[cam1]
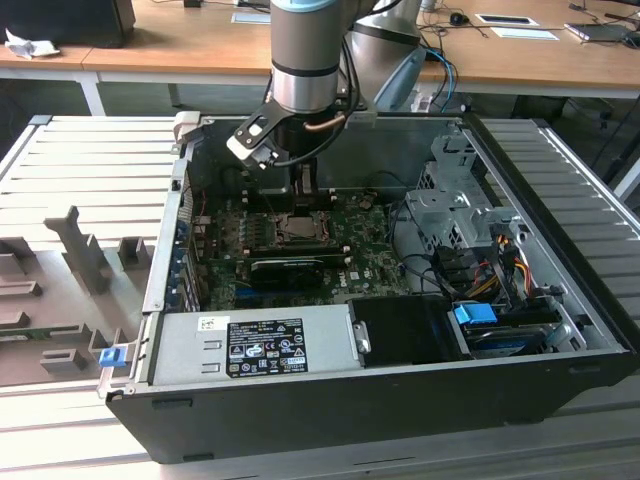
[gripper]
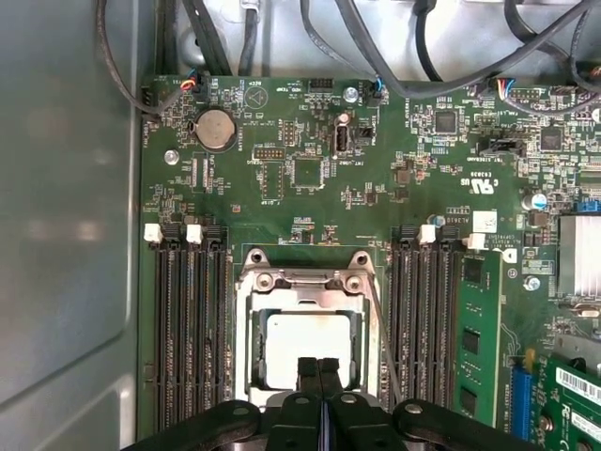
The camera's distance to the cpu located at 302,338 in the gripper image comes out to 190 mm.
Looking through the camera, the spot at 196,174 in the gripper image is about 198 mm away.
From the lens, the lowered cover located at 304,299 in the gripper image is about 192 mm away.
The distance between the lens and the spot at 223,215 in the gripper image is 198 mm.
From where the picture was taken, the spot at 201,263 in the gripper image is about 195 mm away.
